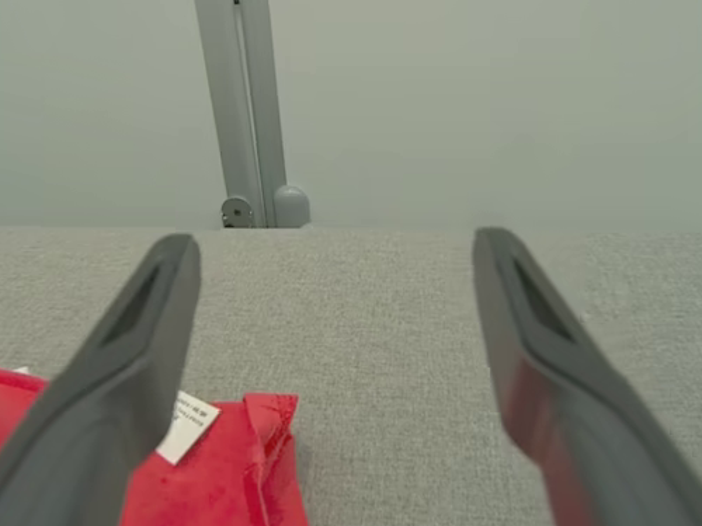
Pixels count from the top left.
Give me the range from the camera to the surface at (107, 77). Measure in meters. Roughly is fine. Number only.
0.71
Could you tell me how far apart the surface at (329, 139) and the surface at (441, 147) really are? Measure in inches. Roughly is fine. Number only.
5
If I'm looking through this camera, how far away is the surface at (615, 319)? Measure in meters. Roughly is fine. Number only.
0.35
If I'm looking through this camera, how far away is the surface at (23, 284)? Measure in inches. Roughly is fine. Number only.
16
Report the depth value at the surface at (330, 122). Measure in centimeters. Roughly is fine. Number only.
73
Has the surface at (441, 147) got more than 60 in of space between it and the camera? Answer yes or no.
no
